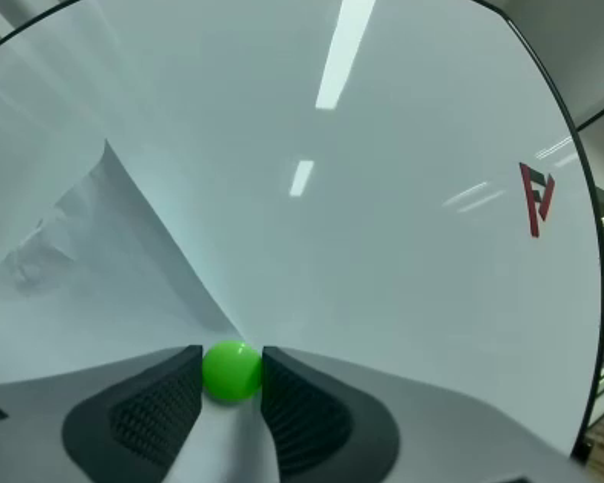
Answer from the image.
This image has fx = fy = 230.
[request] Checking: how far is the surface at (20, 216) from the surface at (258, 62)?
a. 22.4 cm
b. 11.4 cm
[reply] a
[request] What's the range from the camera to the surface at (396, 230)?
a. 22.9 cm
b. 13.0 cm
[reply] b
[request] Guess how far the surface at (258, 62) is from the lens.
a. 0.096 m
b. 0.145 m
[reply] b
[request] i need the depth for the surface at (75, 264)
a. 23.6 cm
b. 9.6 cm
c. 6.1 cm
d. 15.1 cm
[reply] b
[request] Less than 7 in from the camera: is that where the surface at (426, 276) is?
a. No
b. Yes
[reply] b
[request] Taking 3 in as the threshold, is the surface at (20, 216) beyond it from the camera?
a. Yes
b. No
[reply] a
